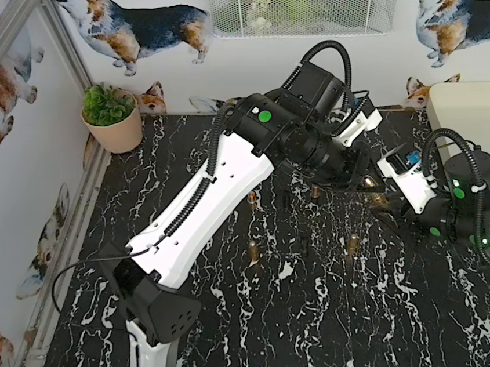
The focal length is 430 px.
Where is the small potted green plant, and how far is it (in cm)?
(112, 115), 105.2 cm
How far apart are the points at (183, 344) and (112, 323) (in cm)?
15.3
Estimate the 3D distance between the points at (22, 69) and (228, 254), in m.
0.582
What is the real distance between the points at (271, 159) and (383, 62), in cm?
73.9
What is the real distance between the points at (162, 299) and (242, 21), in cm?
61.8
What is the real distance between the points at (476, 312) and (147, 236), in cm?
70.5
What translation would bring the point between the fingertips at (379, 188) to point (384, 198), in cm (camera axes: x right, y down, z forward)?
0.8, 1.7, 0.3
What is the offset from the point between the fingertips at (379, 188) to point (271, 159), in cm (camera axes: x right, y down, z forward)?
-16.2, -4.9, -17.3
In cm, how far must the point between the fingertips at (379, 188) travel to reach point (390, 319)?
34.4
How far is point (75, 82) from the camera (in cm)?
113.0
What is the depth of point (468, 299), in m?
0.896
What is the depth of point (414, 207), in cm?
60.1
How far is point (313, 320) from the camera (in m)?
0.869
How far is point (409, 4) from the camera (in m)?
1.004
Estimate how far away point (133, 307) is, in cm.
50.9
